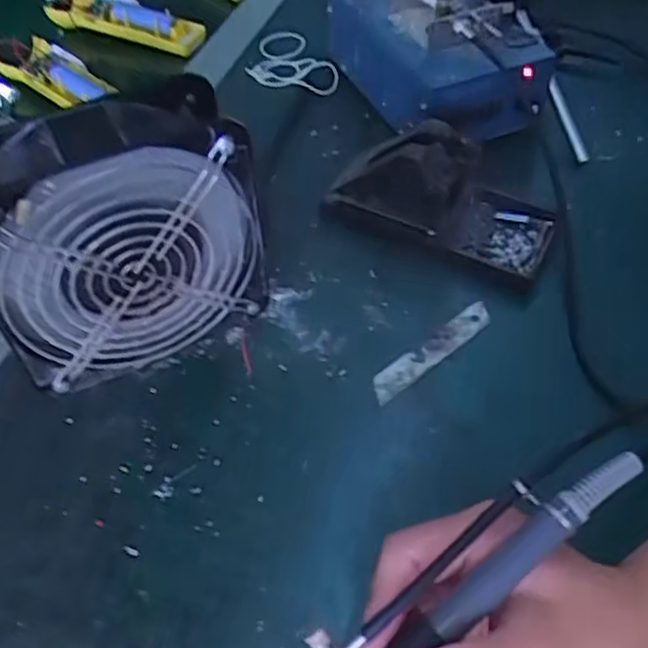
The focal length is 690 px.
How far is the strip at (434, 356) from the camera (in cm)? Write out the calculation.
Edges: (375, 393), (487, 310)
Real size ≈ 8.7 cm
Size in the image = √((487 − 375)² + (393 − 310)²) = 139 px
Depth = focal length × real size / size in the image = 690 × 8.7 / 139 = 43.2 cm
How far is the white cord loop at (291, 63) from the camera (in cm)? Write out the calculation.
Edges: (245, 67), (339, 82)
Real size ≈ 8.6 cm
Size in the image = √((339 − 245)² + (82 − 67)²) = 95 px
Depth = focal length × real size / size in the image = 690 × 8.6 / 95 = 62.5 cm
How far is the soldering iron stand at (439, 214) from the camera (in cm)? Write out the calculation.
Edges: (350, 162), (551, 241)
Real size ≈ 14.8 cm
Size in the image = √((551 − 350)² + (241 − 162)²) = 216 px
Depth = focal length × real size / size in the image = 690 × 14.8 / 216 = 47.3 cm
